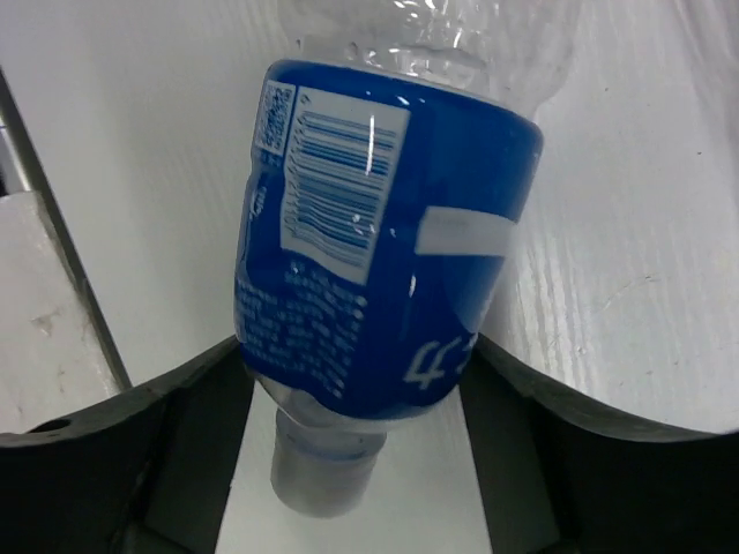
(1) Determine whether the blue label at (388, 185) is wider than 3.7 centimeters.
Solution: yes
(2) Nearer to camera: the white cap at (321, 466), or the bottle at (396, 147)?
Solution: the bottle
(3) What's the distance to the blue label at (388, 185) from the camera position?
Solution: about 87 millimeters
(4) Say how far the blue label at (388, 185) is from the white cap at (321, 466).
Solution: about 76 millimeters
